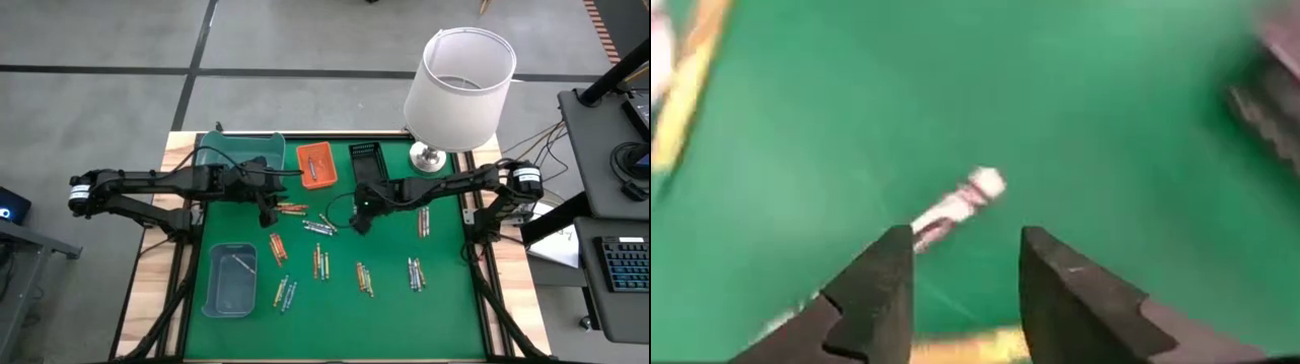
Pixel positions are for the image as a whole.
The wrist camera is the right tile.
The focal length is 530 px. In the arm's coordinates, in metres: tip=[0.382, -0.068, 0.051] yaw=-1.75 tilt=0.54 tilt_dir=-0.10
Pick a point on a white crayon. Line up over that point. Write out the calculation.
White crayon: at (956, 203)
Where the gripper would land: (969, 257)
Gap right in the image ≈ -0.004 m
Gap up in the image ≈ 0.016 m
Image right, in the arm's axes = (cos(yaw), sin(yaw)) = (cos(-1.75), sin(-1.75)) = (-0.178, -0.984)
Image up, in the arm's axes = (-sin(yaw), cos(yaw)) = (0.984, -0.178)
Move = gap right × image right + gap up × image up = -0.004 × (-0.178, -0.984) + 0.016 × (0.984, -0.178) = (0.016, 0.001) m
New position = tip + move = (0.382, -0.068) + (0.016, 0.001) = (0.398, -0.067) m
Length of the move = √(0.016² + 0.001²) = 0.016 m
Lined up to begin with (within 0.02 m)? 0.016 < 0.02, so yes
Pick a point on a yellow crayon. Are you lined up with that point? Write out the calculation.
Yellow crayon: at (962, 353)
Where the gripper would land: (969, 257)
Gap right in the image ≈ -0.003 m
Gap up in the image ≈ -0.029 m
Image right, in the arm's axes = (cos(yaw), sin(yaw)) = (cos(-1.75), sin(-1.75)) = (-0.178, -0.984)
Image up, in the arm's axes = (-sin(yaw), cos(yaw)) = (0.984, -0.178)
Move = gap right × image right + gap up × image up = -0.003 × (-0.178, -0.984) + (-0.029) × (0.984, -0.178) = (-0.028, 0.008) m
New position = tip + move = (0.382, -0.068) + (-0.028, 0.008) = (0.354, -0.060) m
Length of the move = √((-0.028)² + 0.008²) = 0.029 m
Lined up (within 0.02 m)? 0.029 ≥ 0.02, so no
